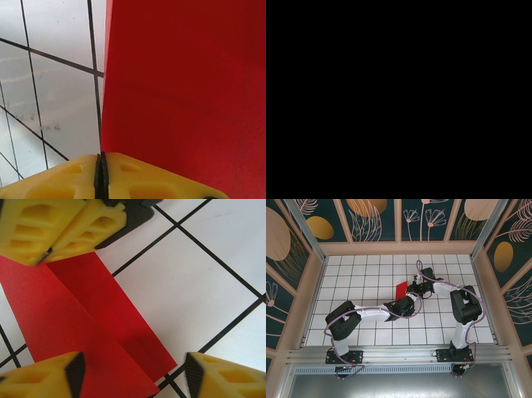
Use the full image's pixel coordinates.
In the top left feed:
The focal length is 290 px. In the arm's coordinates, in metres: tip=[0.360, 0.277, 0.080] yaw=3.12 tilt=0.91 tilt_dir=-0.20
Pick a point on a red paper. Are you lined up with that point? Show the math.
Red paper: at (204, 30)
Going straight down, the gripper lands at: (210, 107)
Gap right in the image ~ -0.006 m
Gap up in the image ~ 0.035 m
Image right, in the arm's axes = (cos(yaw), sin(yaw)) = (cos(3.12), sin(3.12)) = (-1.000, 0.022)
Image up, in the arm's axes = (-sin(yaw), cos(yaw)) = (-0.022, -1.000)
Move = gap right * image right + gap up * image up = -0.006 * (-1.000, 0.022) + 0.035 * (-0.022, -1.000) = (0.005, -0.035) m
Goal = tip + move = (0.360, 0.277) + (0.005, -0.035) = (0.365, 0.242) m
Distance to move = sqrt(0.005**2 + (-0.035)**2) = 0.035 m
Lined up (within 0.02 m)? 0.035 >= 0.02, so no
